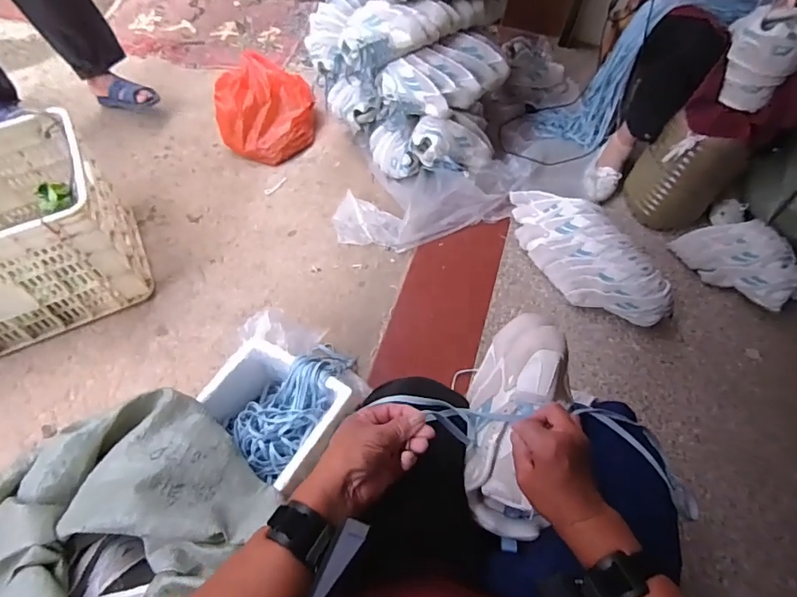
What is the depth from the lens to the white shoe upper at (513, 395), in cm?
54.4
